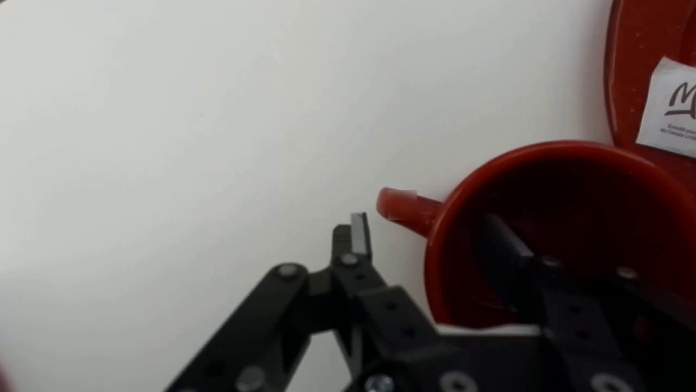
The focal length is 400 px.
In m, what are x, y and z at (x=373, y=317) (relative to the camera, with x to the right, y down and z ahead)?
(0.006, 0.028, 0.093)

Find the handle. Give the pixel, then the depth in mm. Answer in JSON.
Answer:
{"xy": [405, 209], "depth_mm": 162}

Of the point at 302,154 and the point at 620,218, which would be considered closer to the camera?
the point at 620,218

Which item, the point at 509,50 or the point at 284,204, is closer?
the point at 509,50

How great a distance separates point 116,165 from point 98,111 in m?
0.037

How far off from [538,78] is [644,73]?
4.5cm

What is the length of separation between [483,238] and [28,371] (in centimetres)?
32.0

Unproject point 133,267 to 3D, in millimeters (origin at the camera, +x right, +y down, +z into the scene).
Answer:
(-140, 46, 259)

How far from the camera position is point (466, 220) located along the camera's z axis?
20.7 cm

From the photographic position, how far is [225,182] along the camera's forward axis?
0.244 m

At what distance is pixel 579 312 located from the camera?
0.095 m

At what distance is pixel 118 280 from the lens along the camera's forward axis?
262mm

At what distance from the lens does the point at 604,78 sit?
0.192 meters

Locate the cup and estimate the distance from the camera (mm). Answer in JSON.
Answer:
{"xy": [544, 155], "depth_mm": 138}

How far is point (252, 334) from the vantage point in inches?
3.69

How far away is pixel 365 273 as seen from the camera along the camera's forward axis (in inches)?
4.75

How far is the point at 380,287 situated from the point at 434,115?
13.9 cm

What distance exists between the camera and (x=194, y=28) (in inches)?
9.60

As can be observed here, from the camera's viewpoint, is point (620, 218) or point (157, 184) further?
point (157, 184)
